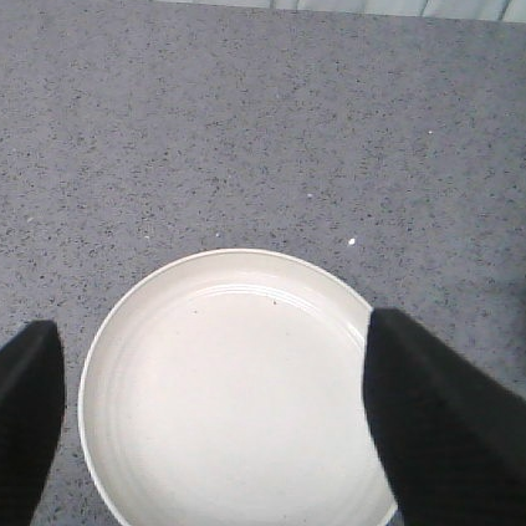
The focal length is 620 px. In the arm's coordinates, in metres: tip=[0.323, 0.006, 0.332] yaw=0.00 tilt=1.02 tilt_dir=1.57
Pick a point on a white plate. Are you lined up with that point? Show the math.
White plate: at (239, 402)
Going straight down, the gripper lands: below the picture
Offset right in the picture ≈ 0.024 m
Offset up in the picture ≈ 0.079 m
Picture right, in the arm's axes = (cos(yaw), sin(yaw)) = (cos(0.00), sin(0.00)) = (1.000, 0.000)
Picture up, in the arm's axes = (-sin(yaw), cos(yaw)) = (0.000, 1.000)
Move = offset right × picture right + offset up × picture up = 0.024 × (1.000, 0.000) + 0.079 × (0.000, 1.000) = (0.024, 0.079) m
New position = tip + move = (0.323, 0.006) + (0.024, 0.079) = (0.347, 0.085) m
Length of the move = √(0.024² + 0.079²) = 0.083 m
Lined up (within 0.02 m)? 0.083 ≥ 0.02, so no
